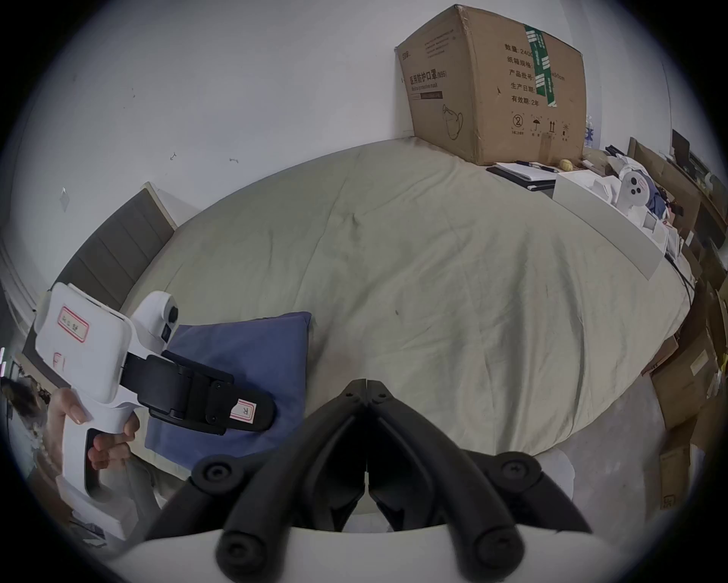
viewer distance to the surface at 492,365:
0.17 meters
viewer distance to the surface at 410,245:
0.30 meters
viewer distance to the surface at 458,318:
0.21 meters
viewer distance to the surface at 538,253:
0.24 meters
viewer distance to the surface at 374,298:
0.25 meters
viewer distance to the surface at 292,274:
0.32 meters
